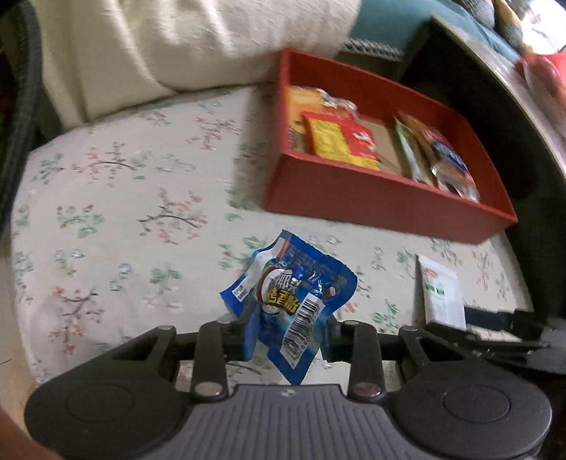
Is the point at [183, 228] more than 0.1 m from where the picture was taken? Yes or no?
Yes
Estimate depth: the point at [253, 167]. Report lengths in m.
Approx. 0.242 m
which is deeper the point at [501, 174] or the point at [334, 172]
The point at [501, 174]
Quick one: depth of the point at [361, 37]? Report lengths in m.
Approx. 0.271 m
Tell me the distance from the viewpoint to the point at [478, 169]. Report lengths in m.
Approx. 0.285 m
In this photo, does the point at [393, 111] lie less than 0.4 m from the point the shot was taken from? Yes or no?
Yes
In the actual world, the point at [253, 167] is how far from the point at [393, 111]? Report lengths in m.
Approx. 0.217 m
